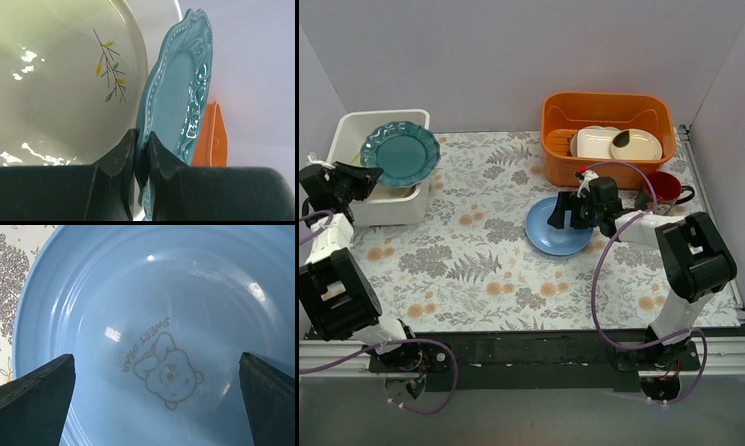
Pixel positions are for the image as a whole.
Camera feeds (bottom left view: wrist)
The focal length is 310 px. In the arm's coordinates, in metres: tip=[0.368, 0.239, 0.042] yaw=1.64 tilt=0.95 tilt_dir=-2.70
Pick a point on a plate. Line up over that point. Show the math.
Plate: pixel (198, 334)
Where the gripper would land: (176, 356)
Offset right in the image: about 0.012 m
Offset up in the image: about 0.012 m
Image right, in the arm's axes = (cos(yaw), sin(yaw)) = (cos(1.64), sin(1.64)) = (-0.069, 0.998)
Image up, in the arm's axes = (-sin(yaw), cos(yaw)) = (-0.998, -0.069)
Move = offset right * image right + offset up * image up = 0.012 * (-0.069, 0.998) + 0.012 * (-0.998, -0.069) = (-0.013, 0.011) m
Target = tip + move = (0.368, 0.239) + (-0.013, 0.011) = (0.355, 0.250) m
Distance to move = sqrt((-0.013)^2 + 0.011^2) = 0.017 m
Already lined up (within 0.02 m)? 0.017 < 0.02, so yes
